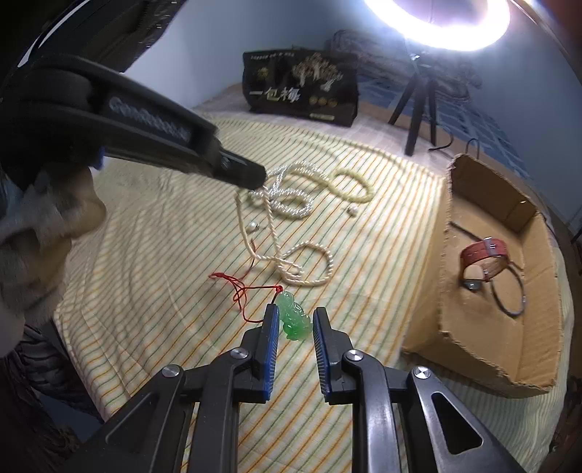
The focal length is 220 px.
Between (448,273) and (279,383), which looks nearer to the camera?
(279,383)

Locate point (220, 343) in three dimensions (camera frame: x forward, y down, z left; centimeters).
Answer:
(16.3, 7.3, 5.8)

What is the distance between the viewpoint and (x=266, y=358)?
77mm

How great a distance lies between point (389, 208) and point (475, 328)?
0.16 meters

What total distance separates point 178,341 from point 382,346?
0.553ft

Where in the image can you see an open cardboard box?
(480,338)

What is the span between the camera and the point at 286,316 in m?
0.13

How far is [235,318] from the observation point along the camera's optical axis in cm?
17.5

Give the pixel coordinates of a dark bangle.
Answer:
(509, 290)

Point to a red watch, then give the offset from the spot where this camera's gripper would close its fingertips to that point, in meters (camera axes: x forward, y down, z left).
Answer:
(483, 254), offset (0.012, -0.035, -0.163)

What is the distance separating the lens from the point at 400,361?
148 mm

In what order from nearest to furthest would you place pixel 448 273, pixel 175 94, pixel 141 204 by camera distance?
pixel 448 273 < pixel 141 204 < pixel 175 94

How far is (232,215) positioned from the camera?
0.24 meters

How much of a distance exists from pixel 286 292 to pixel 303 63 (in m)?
0.41

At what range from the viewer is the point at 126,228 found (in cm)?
23.6

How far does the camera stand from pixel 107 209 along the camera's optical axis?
0.851ft

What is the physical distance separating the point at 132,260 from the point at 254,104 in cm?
39.2

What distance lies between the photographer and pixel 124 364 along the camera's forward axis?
0.476ft

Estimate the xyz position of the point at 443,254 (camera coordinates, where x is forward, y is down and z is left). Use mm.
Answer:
(129, 1, -104)

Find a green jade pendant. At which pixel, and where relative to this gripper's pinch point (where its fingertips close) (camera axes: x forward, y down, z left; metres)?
(295, 320), offset (0.002, 0.004, -0.001)

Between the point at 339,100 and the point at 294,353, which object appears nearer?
the point at 294,353
